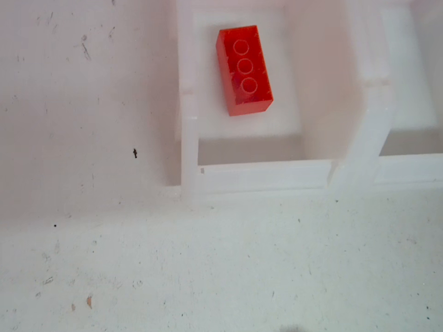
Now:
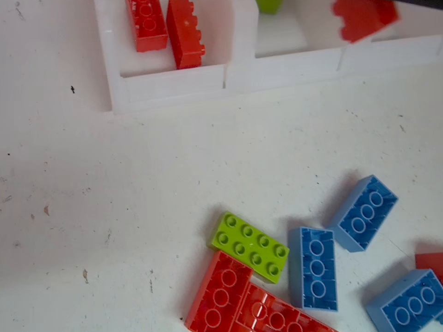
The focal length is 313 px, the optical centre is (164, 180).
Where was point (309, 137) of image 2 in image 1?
[424, 252]
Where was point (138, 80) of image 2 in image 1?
[219, 170]
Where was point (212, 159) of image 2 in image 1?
[293, 265]
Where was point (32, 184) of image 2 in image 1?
[77, 266]
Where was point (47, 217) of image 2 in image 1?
[89, 311]
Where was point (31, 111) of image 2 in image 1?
[85, 175]
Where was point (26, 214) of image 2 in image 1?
[66, 302]
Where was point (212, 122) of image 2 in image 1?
[299, 215]
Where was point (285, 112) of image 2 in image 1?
[395, 214]
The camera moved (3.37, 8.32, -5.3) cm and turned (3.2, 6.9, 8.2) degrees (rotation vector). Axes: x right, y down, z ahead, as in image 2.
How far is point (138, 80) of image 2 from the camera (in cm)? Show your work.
Match in image 1: (219, 170)
Lens distortion: small, but non-square pixels can throw off triangulation
Estimated depth ≈ 26.9 cm
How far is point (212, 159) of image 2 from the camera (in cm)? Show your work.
Match in image 1: (293, 265)
Lens distortion: small, but non-square pixels can throw off triangulation
Estimated depth ≈ 30.6 cm
